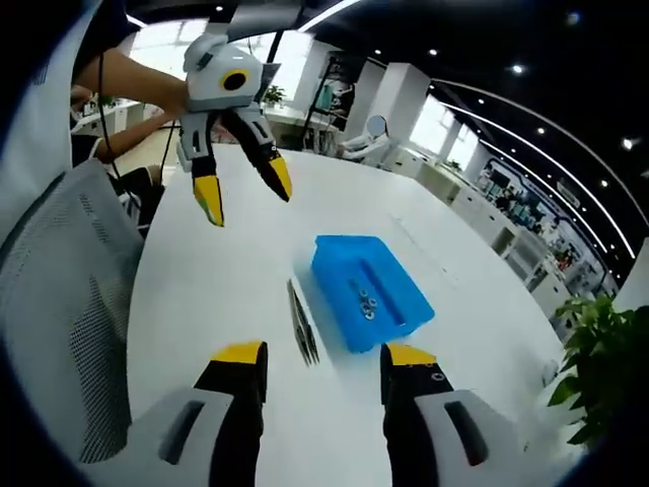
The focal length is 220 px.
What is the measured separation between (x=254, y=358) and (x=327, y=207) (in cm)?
44.0

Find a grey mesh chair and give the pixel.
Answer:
(61, 304)

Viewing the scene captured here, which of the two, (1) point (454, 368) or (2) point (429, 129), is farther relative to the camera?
(2) point (429, 129)

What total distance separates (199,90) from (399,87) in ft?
14.559

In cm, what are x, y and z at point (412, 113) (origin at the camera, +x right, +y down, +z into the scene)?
(178.7, -281.5, 355.8)

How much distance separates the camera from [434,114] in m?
4.158

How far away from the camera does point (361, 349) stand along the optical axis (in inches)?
8.81

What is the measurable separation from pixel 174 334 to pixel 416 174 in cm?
339.0

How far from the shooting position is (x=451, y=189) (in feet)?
9.345

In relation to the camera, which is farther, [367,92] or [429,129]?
[429,129]

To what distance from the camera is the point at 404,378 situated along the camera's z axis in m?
0.070

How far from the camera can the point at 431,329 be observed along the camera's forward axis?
11.92 inches

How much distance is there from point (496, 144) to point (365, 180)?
6537 millimetres

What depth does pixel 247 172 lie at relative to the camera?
1.703 ft

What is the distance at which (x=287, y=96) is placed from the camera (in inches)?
124.80

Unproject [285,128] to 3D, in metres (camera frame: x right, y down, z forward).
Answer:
(-0.460, -1.357, 2.125)

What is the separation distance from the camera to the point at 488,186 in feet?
12.969

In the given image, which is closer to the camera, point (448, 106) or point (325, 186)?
point (325, 186)
